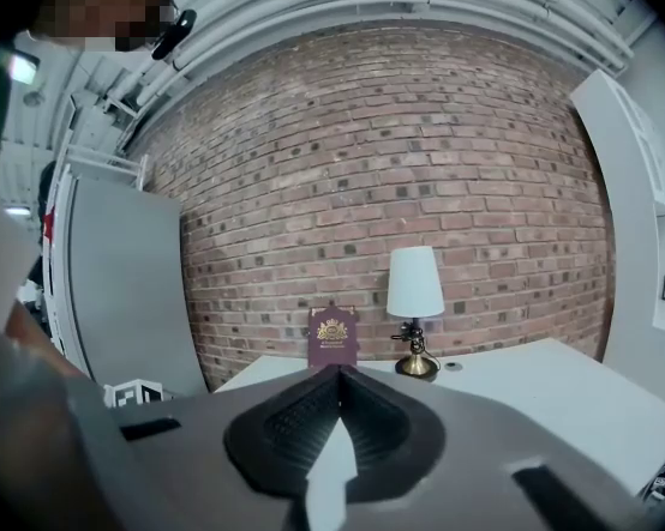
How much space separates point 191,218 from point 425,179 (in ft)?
3.508

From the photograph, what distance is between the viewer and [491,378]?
349 millimetres

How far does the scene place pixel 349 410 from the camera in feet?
0.287

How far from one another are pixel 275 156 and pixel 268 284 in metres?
0.524

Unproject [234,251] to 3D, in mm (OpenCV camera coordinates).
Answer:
(-418, -65, 727)

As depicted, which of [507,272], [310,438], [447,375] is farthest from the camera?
[507,272]

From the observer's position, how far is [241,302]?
723mm

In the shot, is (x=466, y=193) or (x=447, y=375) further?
(x=466, y=193)

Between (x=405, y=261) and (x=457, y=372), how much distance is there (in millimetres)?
378

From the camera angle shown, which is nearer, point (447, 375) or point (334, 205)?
point (447, 375)

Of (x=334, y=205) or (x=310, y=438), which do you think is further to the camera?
(x=334, y=205)

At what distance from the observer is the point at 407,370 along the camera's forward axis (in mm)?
449

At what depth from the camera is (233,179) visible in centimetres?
72.7

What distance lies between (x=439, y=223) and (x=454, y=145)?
309 millimetres

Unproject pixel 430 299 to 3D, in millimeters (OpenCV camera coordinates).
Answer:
(236, 79, 399)

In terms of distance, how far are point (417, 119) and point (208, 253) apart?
104.5 cm

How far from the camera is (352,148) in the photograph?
1.980ft

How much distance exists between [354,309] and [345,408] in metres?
0.483

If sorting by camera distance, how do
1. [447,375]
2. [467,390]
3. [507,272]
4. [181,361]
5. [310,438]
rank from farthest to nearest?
[181,361], [507,272], [447,375], [467,390], [310,438]

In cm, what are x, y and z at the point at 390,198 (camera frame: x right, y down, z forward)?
(19.4, -22.8, 57.7)

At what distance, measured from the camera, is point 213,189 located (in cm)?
75.8

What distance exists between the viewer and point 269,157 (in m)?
0.683

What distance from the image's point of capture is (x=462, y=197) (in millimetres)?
518
